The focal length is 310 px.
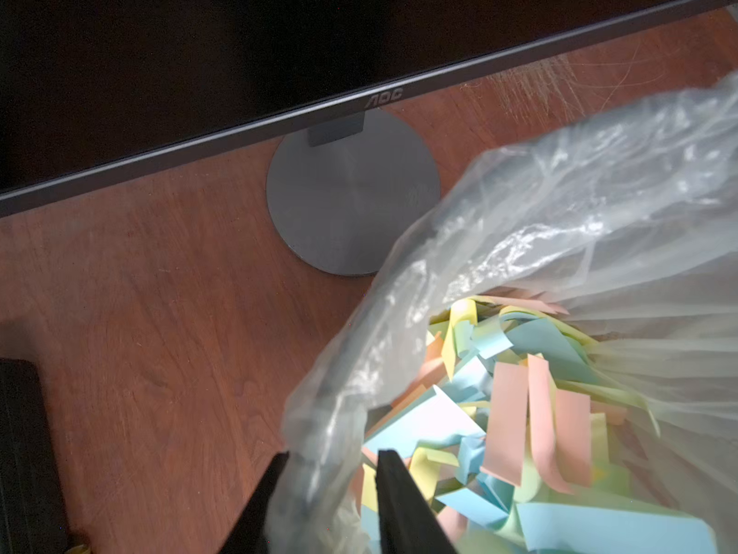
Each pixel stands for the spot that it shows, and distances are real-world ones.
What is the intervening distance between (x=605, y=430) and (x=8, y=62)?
1.054 ft

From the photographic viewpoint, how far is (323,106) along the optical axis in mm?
166

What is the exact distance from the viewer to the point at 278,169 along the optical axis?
340 millimetres

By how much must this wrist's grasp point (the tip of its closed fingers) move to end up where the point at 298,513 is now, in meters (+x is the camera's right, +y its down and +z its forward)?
(-0.006, -0.005, -0.031)

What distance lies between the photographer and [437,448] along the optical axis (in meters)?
0.187

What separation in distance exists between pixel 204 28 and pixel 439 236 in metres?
0.119

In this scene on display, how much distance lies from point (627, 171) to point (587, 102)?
1.302 ft

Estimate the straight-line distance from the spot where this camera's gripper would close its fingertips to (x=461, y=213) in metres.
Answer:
0.078

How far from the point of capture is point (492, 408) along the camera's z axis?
179mm

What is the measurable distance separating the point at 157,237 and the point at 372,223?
238 millimetres

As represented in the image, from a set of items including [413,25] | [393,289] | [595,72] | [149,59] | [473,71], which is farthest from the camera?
[595,72]

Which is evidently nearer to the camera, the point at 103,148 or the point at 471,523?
the point at 103,148

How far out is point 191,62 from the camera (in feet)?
0.407

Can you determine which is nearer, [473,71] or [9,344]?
[473,71]

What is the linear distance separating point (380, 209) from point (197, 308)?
22.0cm

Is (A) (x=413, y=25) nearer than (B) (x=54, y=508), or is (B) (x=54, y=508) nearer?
(A) (x=413, y=25)

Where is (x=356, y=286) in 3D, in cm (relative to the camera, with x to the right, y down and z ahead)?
(-1.5, 0.9, 33.3)

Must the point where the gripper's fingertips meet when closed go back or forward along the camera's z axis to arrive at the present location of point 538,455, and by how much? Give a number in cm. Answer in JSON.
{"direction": "forward", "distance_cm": 8.4}

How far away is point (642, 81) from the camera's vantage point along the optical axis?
1.382 feet

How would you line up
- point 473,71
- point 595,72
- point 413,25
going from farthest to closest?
point 595,72, point 473,71, point 413,25

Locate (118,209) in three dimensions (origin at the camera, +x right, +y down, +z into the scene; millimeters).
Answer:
(-283, -71, 323)

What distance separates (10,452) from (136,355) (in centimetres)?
11.1

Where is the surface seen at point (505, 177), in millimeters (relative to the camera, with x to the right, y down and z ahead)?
(39, -27, 95)

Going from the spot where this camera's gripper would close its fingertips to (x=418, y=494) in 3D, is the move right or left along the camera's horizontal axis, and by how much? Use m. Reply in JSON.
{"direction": "right", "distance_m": 0.020}

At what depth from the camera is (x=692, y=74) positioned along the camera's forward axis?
1.415 ft

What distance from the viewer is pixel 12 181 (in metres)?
0.135

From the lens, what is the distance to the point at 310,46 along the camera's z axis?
5.44 inches
